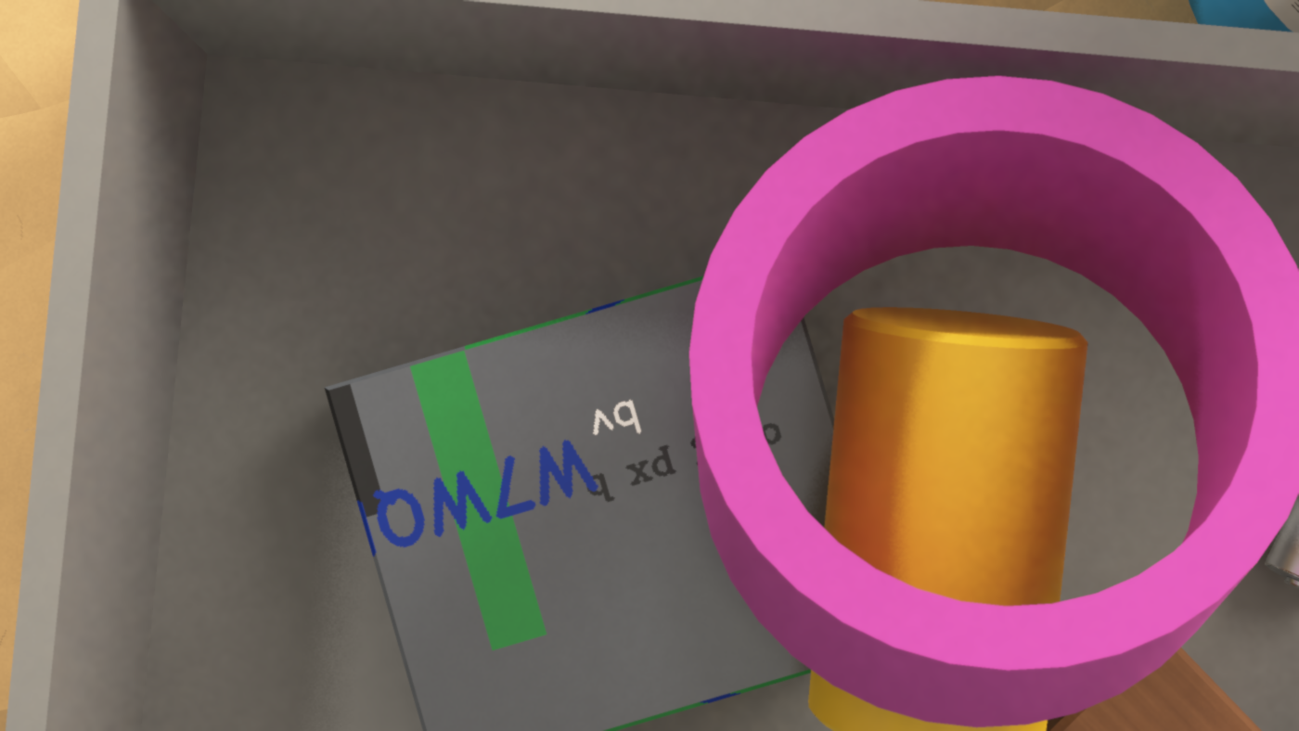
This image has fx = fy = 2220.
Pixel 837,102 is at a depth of 43.6 cm.
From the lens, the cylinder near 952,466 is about 36.4 cm away.
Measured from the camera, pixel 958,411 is 36.3 cm away.
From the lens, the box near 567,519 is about 41.1 cm away.
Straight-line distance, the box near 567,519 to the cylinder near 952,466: 8.1 cm.
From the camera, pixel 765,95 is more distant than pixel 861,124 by 8.6 cm.
